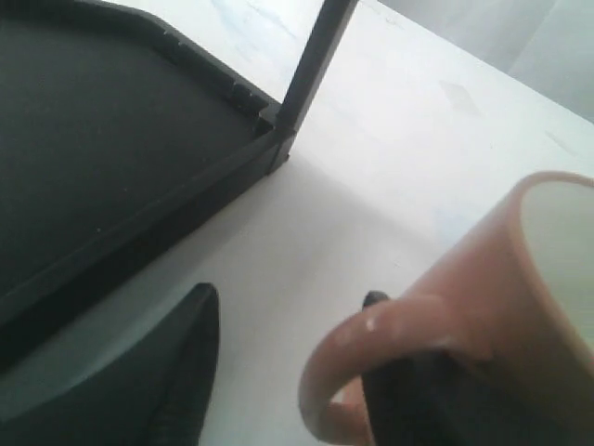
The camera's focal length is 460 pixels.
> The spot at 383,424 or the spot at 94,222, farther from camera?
The spot at 94,222.
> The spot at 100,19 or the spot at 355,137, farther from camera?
The spot at 355,137.
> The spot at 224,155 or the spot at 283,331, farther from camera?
The spot at 224,155.
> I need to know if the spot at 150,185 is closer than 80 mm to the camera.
No
